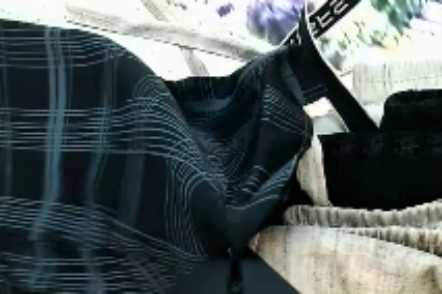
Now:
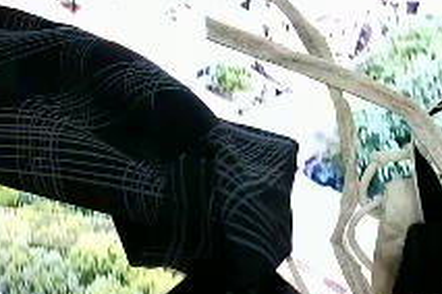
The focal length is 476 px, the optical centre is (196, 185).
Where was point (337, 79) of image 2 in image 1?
[185, 39]
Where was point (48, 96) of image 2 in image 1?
out of view
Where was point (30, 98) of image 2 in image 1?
out of view
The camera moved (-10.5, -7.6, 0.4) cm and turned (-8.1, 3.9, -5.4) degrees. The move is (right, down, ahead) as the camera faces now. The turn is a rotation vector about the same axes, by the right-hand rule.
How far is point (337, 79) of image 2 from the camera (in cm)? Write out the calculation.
Match in image 1: (185, 39)
Lens distortion: small
Without the rotation = (185, 39) rotated by (8.1, -3.9, 5.4) degrees = (169, -41)
Parallax in x = 169 - 337 = -168 px
Pixels from centre = 169 - 196 = -27 px
Depth = (focal length * move right - pixels from centre * move ahead) / parallax = (476 * (-10.5) - (-27) * 0.4) / (-168) = (-4998 - (-10.8)) / (-168) = -4987.2 / (-168) = 29.7 cm
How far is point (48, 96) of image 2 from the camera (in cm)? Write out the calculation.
Match in image 1: out of view, so can't triangulate
Depth: about 17.5 cm
